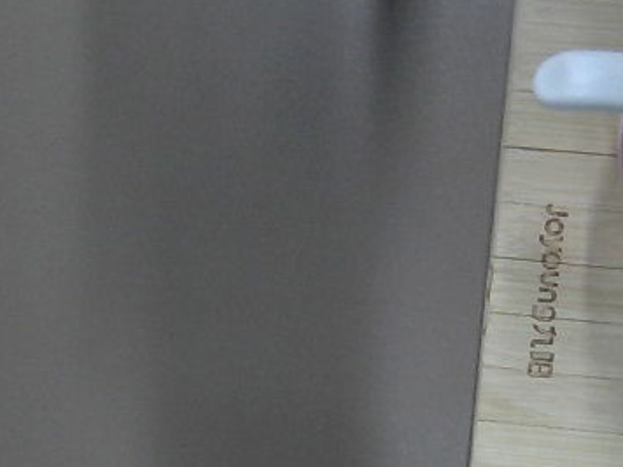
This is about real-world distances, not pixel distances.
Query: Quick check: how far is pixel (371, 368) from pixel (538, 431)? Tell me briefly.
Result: Somewhere around 3.0 inches.
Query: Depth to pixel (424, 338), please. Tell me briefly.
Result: Approximately 13.5 inches.
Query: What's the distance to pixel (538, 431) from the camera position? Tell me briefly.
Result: 12.5 inches.
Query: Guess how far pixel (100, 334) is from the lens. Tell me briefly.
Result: Close to 14.4 inches.
